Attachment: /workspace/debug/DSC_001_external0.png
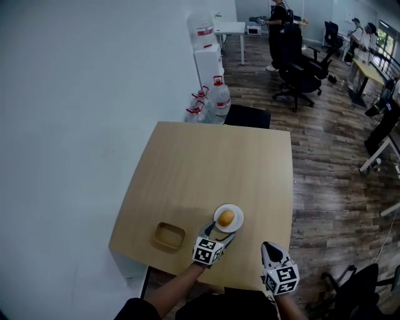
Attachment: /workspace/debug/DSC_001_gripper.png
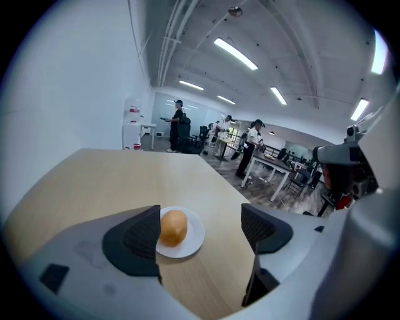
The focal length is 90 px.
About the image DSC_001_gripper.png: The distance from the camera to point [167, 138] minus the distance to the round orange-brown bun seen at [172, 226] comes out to 4264 mm.
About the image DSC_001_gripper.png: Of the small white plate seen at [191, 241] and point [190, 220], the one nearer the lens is the small white plate seen at [191, 241].
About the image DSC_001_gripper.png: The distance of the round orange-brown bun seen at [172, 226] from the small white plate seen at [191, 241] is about 70 mm.
